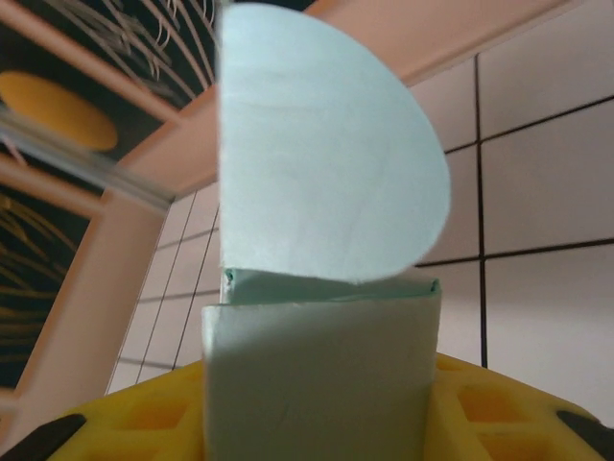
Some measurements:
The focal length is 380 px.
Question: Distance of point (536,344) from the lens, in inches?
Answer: It's roughly 8.7 inches from the lens.

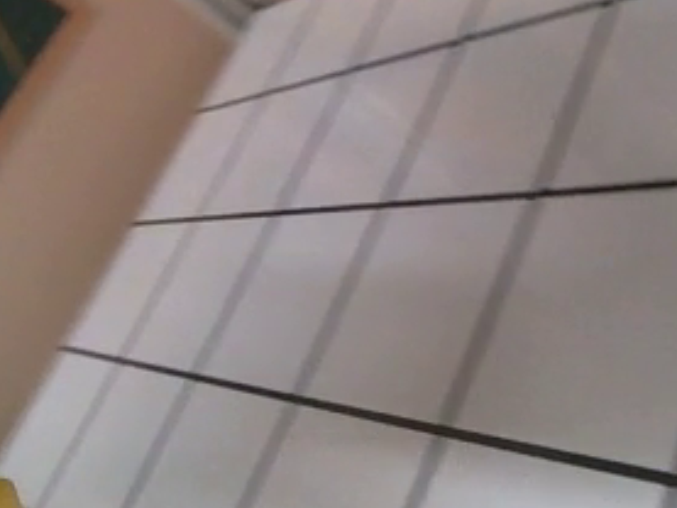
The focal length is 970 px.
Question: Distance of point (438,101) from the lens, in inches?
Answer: It's roughly 18.7 inches from the lens.

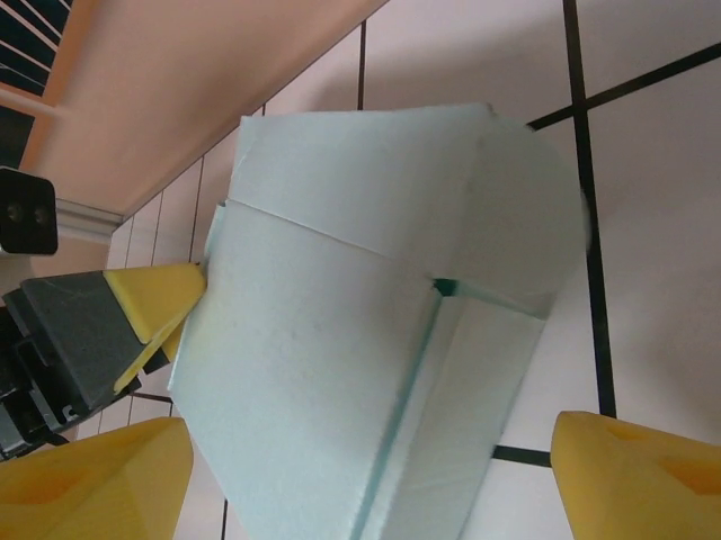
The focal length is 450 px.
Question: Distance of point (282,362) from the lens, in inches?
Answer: It's roughly 5.8 inches from the lens.

